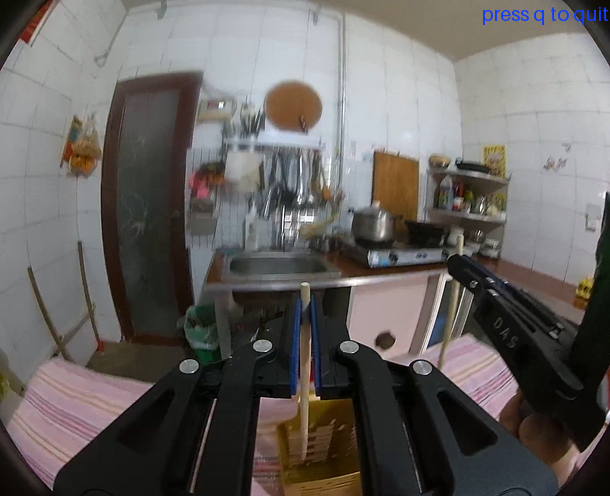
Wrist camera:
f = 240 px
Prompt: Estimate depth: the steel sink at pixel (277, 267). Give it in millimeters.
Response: 1091 mm

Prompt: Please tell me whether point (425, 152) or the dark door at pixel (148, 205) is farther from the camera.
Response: Point (425, 152)

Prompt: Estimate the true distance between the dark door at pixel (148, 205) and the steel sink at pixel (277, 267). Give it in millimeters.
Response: 897 mm

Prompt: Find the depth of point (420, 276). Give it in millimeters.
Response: 1089 mm

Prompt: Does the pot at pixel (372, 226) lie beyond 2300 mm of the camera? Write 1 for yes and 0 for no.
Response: 0

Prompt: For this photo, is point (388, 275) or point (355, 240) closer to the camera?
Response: Point (388, 275)

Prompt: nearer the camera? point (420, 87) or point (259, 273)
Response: Point (259, 273)

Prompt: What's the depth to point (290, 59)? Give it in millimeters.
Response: 1213 mm

